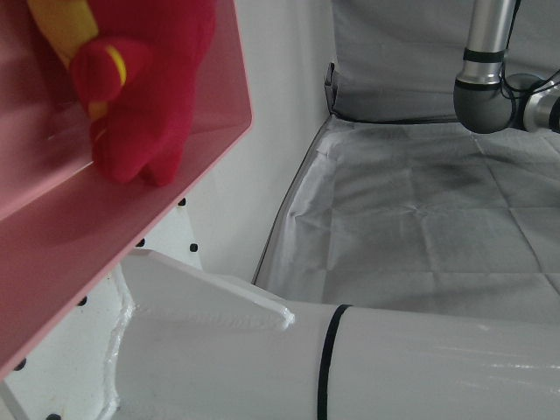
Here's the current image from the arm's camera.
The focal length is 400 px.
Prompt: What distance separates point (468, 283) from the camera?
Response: Around 27.0 inches.

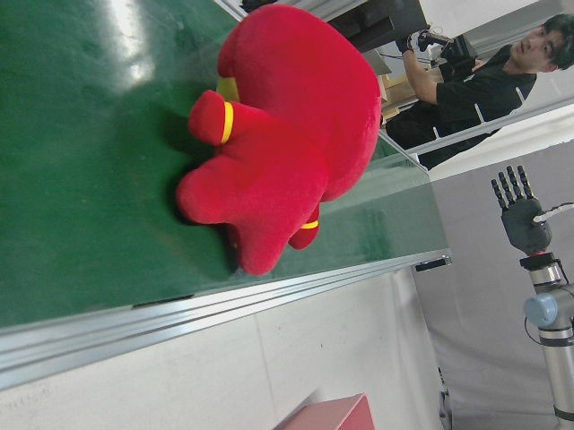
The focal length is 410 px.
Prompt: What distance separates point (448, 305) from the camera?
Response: Around 64.1 inches.

